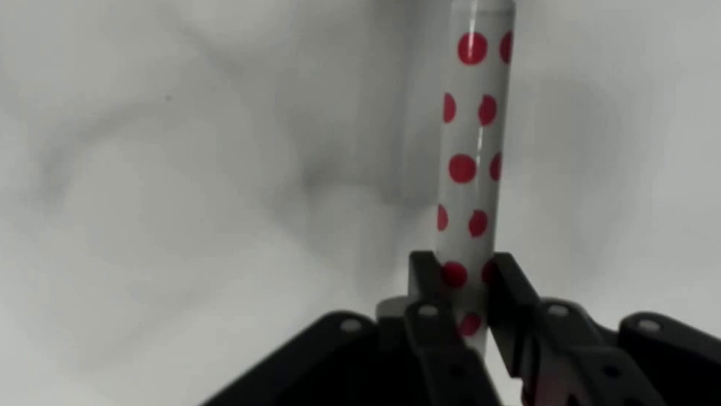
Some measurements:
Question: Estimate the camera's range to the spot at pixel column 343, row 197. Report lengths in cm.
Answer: 22.6 centimetres from the camera.

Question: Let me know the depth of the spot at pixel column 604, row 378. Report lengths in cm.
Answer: Approximately 9.4 centimetres.

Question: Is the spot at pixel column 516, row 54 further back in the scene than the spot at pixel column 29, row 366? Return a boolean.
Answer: False

